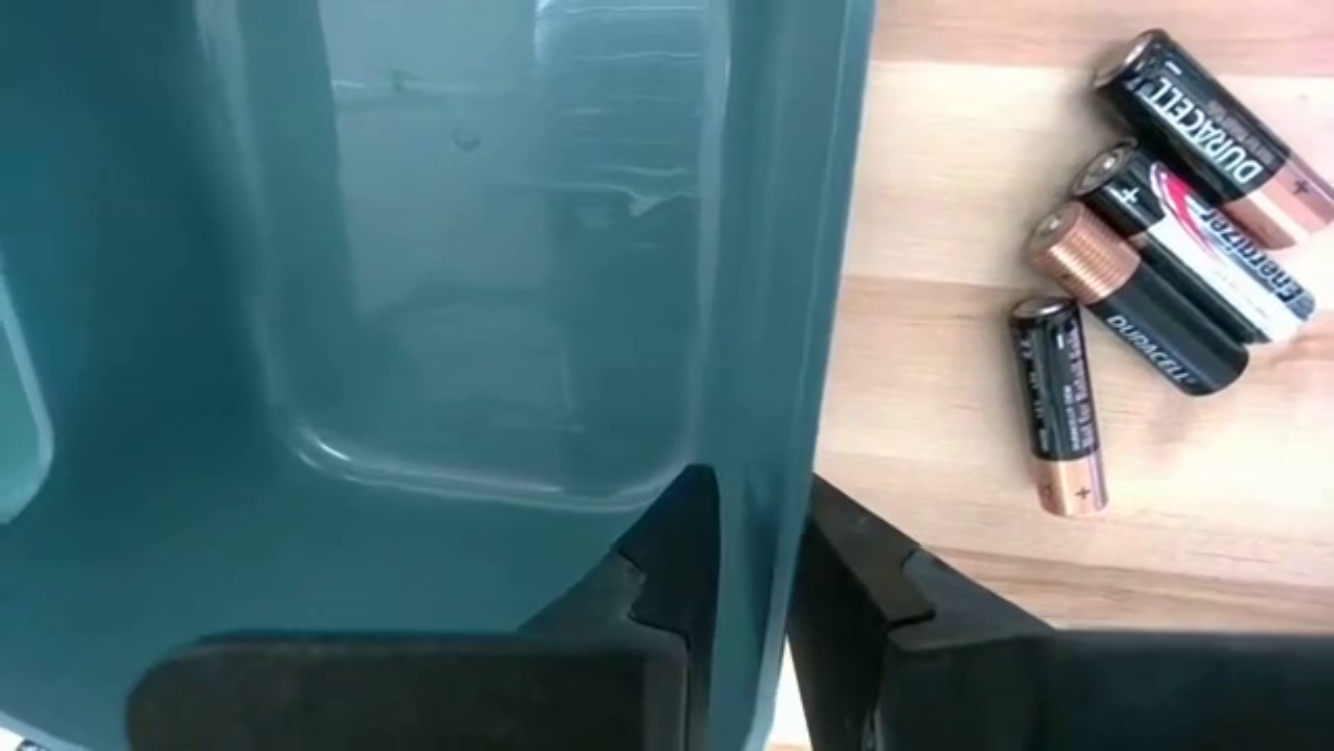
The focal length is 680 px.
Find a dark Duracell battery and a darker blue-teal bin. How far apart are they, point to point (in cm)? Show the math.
Dark Duracell battery: pixel (1076, 249), depth ≈ 13.1 cm
Darker blue-teal bin: pixel (424, 236), depth ≈ 15.6 cm
Gap across the image ≈ 13.6 cm
Depth gap = 15.6 − 13.1 = 2.5 cm
Distance = √(gap across the image² + depth gap²) = √(13.6² + 2.5²) = 13.8 cm
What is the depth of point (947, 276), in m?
0.148
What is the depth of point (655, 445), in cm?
16.7
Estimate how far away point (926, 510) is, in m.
0.168
